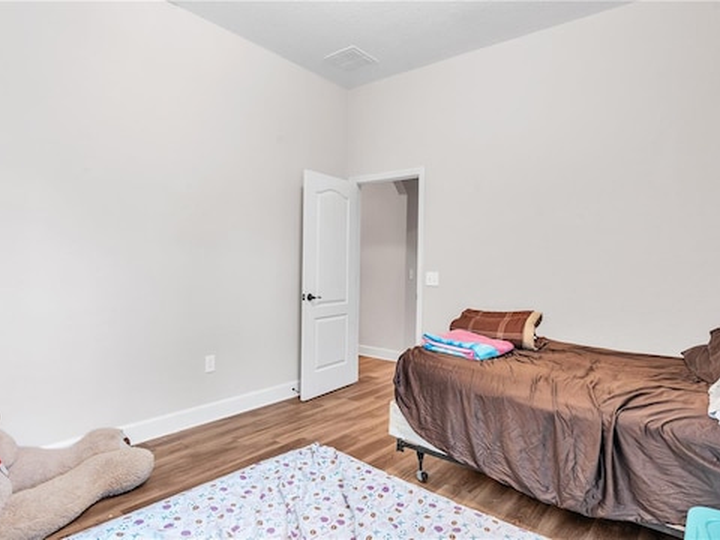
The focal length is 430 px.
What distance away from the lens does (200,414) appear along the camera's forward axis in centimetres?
318

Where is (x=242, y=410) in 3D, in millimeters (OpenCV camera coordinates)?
(-949, 1131, 3453)

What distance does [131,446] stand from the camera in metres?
2.60

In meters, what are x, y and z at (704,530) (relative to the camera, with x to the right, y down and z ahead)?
(0.92, 0.69, 1.14)

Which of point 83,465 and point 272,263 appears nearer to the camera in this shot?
point 83,465

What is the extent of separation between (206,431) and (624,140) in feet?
11.6

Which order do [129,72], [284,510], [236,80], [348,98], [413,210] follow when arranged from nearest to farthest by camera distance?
[284,510], [129,72], [236,80], [348,98], [413,210]

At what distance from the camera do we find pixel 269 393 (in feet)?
12.0

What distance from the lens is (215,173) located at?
3264mm

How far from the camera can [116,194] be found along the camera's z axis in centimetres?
272

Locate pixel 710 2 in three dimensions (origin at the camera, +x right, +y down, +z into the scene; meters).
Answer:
(2.12, -1.62, 2.60)

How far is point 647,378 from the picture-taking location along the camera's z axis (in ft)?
6.89

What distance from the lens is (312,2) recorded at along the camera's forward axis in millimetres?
2887

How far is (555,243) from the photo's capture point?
3.18 m

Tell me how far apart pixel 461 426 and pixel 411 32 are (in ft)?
9.26

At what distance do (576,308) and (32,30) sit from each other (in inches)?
149

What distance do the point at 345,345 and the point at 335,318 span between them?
1.03ft

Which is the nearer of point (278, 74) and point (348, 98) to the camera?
point (278, 74)

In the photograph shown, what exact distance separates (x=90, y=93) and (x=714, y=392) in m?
3.53

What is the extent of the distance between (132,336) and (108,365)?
219 mm

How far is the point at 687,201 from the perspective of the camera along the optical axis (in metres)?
2.68

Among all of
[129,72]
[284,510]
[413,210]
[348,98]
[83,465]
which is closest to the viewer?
[284,510]

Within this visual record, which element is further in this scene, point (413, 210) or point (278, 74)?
point (413, 210)
